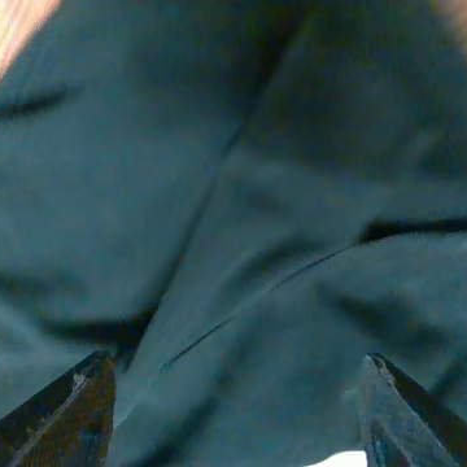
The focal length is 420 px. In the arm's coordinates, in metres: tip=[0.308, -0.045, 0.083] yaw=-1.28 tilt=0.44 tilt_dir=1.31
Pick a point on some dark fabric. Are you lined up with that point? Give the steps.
Dark fabric: at (228, 201)
Spot straight below the gripper: (319, 272)
Error right in the image: about -0.042 m
Error up in the image: about 0.028 m
Image right, in the arm's axes = (cos(yaw), sin(yaw)) = (cos(-1.28), sin(-1.28)) = (0.287, -0.958)
Image up, in the arm's axes = (-sin(yaw), cos(yaw)) = (0.958, 0.287)
Move = error right * image right + error up * image up = -0.042 * (0.287, -0.958) + 0.028 * (0.958, 0.287) = (0.015, 0.048) m
New position = tip + move = (0.308, -0.045) + (0.015, 0.048) = (0.323, 0.003) m
Length of the move = sqrt(0.015^2 + 0.048^2) = 0.050 m
Lined up (within 0.02 m)? 0.050 >= 0.02, so no
